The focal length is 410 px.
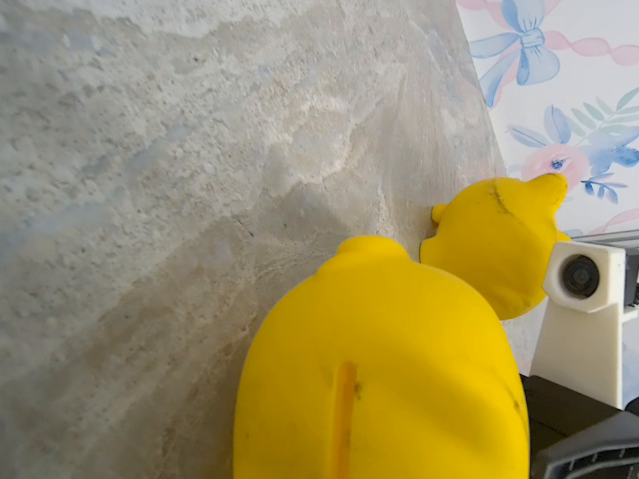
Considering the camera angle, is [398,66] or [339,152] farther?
[398,66]

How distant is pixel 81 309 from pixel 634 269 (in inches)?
9.28

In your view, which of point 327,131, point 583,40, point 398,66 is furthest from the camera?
point 583,40

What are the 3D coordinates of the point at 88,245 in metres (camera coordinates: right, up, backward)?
(-0.060, -0.002, -0.126)

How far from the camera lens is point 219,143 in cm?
16.8

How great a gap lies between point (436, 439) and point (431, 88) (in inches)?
13.45

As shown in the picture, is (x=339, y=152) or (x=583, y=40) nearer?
(x=339, y=152)

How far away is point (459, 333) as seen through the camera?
107 mm

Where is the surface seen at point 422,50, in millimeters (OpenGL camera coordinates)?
(93, 156, -368)

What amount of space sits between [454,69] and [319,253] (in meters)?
0.343

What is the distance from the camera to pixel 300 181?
20.4cm

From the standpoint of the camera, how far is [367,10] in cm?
28.5

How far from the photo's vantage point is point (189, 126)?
6.22 inches

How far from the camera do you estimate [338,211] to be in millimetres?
229

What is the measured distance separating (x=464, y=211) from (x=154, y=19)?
0.750ft

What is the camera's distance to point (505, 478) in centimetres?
9.3

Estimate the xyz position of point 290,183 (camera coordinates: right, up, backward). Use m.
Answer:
(-0.011, 0.023, -0.199)

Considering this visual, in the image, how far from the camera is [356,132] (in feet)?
0.835

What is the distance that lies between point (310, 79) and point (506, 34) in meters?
0.458

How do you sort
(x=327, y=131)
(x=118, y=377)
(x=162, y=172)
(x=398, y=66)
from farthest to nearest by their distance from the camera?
1. (x=398, y=66)
2. (x=327, y=131)
3. (x=162, y=172)
4. (x=118, y=377)

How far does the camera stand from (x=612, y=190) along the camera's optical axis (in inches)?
27.75

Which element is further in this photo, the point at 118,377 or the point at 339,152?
the point at 339,152

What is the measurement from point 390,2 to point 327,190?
18.0 cm
